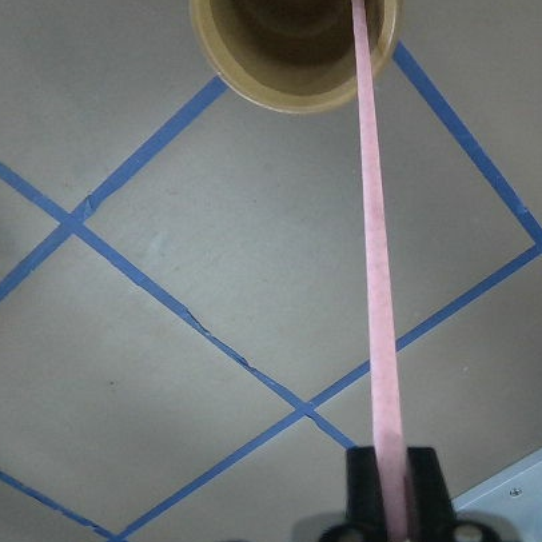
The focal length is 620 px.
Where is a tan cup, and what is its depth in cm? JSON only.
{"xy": [268, 0], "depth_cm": 34.5}
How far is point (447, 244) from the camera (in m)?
0.450
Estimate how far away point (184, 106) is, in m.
0.383
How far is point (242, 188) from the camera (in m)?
0.415
